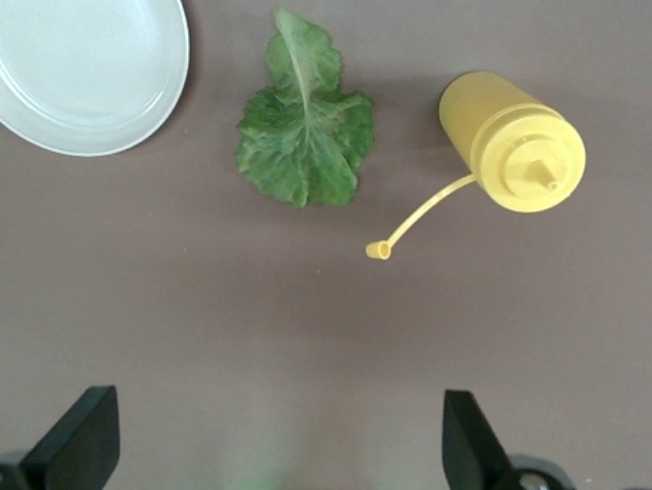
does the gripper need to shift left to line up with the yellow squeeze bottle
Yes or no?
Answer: No
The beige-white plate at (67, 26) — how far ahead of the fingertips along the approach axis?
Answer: 12.6 in
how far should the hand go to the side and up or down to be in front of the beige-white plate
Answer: Left: 7.9 in; up: 6.8 in
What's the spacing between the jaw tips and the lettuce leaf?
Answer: 13.0 in
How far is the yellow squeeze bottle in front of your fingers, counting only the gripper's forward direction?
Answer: 6.4 in
